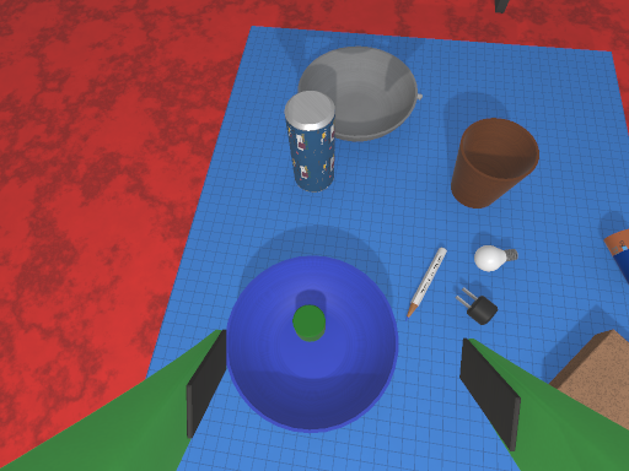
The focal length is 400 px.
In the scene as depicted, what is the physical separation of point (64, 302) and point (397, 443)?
1.06m

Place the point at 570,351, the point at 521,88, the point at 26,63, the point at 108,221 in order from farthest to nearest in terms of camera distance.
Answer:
the point at 26,63, the point at 108,221, the point at 521,88, the point at 570,351

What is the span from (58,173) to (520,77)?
1337mm

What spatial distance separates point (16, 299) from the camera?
1.12m

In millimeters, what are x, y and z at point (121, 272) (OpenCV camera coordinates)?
(-556, 108, 1146)

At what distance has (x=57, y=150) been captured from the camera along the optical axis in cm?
133.3

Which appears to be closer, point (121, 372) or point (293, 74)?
point (293, 74)

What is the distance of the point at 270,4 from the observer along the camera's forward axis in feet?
5.20

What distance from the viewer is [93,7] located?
161.6 centimetres

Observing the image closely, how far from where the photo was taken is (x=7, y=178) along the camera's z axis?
1.29 m

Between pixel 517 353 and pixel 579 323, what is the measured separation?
0.08 meters

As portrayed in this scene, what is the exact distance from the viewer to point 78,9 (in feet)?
5.30

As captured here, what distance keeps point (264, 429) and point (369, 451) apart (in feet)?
0.36

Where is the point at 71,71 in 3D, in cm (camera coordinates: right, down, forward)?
(-89.8, -60.7, 147.7)

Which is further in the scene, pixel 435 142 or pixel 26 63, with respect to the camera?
pixel 26 63

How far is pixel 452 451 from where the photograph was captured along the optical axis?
0.40 m

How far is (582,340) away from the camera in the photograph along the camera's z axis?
0.44 metres
